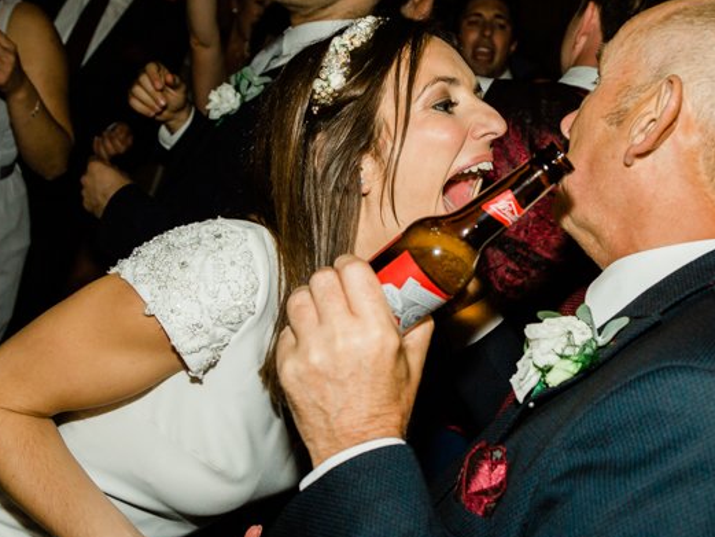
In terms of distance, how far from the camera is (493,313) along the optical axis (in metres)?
2.16

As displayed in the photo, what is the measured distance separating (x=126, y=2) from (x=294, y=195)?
2.48 meters

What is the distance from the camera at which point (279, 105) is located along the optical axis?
6.15 ft

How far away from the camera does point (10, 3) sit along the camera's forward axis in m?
2.95

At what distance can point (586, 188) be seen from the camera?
1.48m

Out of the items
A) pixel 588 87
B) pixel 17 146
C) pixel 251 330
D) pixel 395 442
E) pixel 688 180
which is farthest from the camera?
pixel 17 146

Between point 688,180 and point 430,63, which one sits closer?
point 688,180

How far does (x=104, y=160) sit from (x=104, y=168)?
0.51m

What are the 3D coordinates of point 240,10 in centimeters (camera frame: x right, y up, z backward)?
(-67, 151, -447)

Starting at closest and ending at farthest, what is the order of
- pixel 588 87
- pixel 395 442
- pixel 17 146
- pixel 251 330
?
pixel 395 442 < pixel 251 330 < pixel 588 87 < pixel 17 146

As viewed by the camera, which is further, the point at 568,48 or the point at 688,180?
the point at 568,48

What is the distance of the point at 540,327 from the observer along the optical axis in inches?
51.0

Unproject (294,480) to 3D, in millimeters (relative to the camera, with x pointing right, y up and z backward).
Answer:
(-144, -501, -1791)

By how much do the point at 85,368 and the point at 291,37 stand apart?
1651 mm

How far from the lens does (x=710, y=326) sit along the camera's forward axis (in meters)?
1.01

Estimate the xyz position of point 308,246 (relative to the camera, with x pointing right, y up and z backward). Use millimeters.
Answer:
(-107, 50, -1718)

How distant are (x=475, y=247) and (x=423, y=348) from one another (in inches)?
9.3

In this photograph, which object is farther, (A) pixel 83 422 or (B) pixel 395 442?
(A) pixel 83 422

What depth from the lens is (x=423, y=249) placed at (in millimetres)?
1468

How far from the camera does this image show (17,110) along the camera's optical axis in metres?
2.79

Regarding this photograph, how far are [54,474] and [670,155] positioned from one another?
1262 millimetres

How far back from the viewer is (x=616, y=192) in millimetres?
1397

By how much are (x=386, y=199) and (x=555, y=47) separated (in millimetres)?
3523
